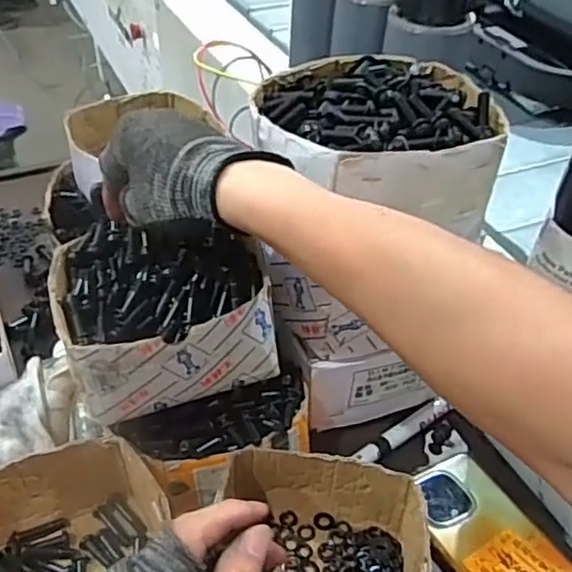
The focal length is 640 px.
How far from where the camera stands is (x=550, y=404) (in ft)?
0.85

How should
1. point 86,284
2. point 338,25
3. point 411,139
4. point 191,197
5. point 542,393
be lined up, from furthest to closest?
point 338,25, point 86,284, point 411,139, point 191,197, point 542,393

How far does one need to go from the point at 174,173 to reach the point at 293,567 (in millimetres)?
285

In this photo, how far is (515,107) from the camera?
92.2cm

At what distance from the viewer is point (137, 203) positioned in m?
0.41

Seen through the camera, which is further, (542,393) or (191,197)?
(191,197)

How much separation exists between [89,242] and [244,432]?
0.19 meters

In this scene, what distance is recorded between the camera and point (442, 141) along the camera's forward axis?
416 millimetres

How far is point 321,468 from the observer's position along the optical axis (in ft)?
1.49

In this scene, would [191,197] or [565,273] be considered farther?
[565,273]

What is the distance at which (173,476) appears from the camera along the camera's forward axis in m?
0.45

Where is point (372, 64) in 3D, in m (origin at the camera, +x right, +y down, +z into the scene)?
(0.061, -0.158, 0.504)

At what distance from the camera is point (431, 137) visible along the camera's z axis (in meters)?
0.42

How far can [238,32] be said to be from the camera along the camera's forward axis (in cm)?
112.8

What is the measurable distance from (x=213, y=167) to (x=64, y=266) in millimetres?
175

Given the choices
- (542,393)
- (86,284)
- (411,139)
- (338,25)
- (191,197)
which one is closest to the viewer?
(542,393)

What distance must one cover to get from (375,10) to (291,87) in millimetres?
214

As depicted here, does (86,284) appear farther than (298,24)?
No

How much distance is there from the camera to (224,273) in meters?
0.46

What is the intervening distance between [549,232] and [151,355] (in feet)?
0.94

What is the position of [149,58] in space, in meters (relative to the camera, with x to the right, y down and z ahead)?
(-0.332, -0.534, 1.625)

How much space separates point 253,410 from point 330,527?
0.355ft

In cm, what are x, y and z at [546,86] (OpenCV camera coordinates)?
(32.4, -24.4, 87.8)
